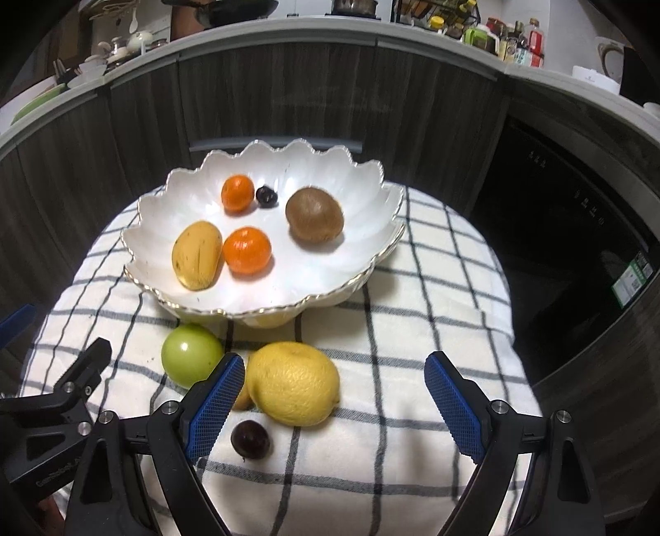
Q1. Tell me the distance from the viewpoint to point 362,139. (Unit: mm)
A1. about 667mm

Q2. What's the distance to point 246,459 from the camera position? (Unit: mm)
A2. about 136mm

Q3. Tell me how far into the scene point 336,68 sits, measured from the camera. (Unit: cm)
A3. about 50.3cm

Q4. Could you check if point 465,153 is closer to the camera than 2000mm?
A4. yes

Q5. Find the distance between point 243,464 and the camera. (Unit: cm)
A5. about 13.4cm

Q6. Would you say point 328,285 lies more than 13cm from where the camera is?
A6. yes

